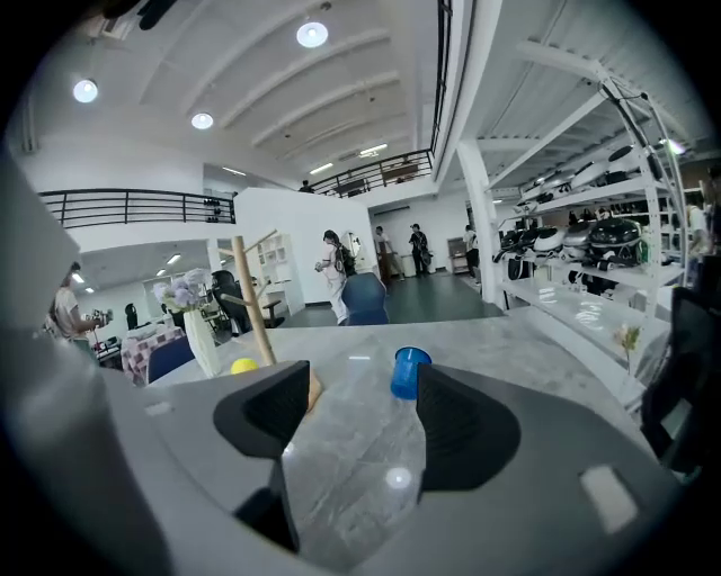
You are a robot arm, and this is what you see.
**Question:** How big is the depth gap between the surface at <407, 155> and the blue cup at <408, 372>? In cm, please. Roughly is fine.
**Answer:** It's 398 centimetres farther away.

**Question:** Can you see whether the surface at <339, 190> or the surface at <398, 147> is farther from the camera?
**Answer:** That's the surface at <398, 147>.

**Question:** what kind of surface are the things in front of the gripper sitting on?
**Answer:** they're on a shiny grey tabletop with a marble-like pattern.

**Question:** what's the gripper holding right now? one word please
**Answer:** nothing

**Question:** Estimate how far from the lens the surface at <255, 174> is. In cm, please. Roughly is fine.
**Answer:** Roughly 516 centimetres.

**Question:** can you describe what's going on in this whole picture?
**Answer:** a gripper with two dark fingers is open over a grey marbled tabletop, with a blue cup, a yellow round object, a wooden stand and a white vase of flowers on it. behind the table is a big white room with a railed upper level, where several people are standing around. metal shelves on the right are loaded with dark and light equipment.

